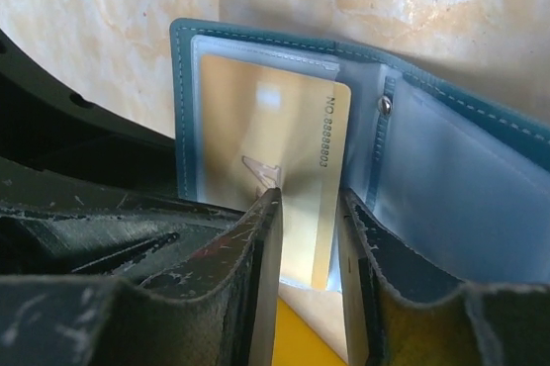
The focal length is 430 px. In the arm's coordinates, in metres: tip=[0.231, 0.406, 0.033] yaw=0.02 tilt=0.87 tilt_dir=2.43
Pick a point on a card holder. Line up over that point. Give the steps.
Card holder: pixel (538, 185)
Going straight down, the gripper lands at: (310, 195)
Gap right in the image: about 0.070 m
Gap up in the image: about 0.027 m
Image right, in the arm's axes = (cos(yaw), sin(yaw)) = (cos(0.02), sin(0.02)) = (1.000, 0.020)
Image up, in the arm's axes = (-sin(yaw), cos(yaw)) = (-0.020, 1.000)
Move = gap right * image right + gap up * image up = 0.070 * (1.000, 0.020) + 0.027 * (-0.020, 1.000) = (0.069, 0.028) m
Target = tip + move = (0.231, 0.406) + (0.069, 0.028) = (0.300, 0.434) m
Length of the move = sqrt(0.069^2 + 0.028^2) = 0.074 m
Lined up to begin with (within 0.02 m)? 0.074 >= 0.02, so no
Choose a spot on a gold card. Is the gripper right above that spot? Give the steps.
Gold card: pixel (273, 109)
Going straight down, the gripper lands at: (310, 195)
Gap right in the image: about -0.010 m
Gap up in the image: about 0.030 m
Image right, in the arm's axes = (cos(yaw), sin(yaw)) = (cos(0.02), sin(0.02)) = (1.000, 0.020)
Image up, in the arm's axes = (-sin(yaw), cos(yaw)) = (-0.020, 1.000)
Move = gap right * image right + gap up * image up = -0.010 * (1.000, 0.020) + 0.030 * (-0.020, 1.000) = (-0.011, 0.030) m
Target = tip + move = (0.231, 0.406) + (-0.011, 0.030) = (0.220, 0.436) m
Length of the move = sqrt((-0.011)^2 + 0.030^2) = 0.032 m
Lined up (within 0.02 m)? 0.032 >= 0.02, so no
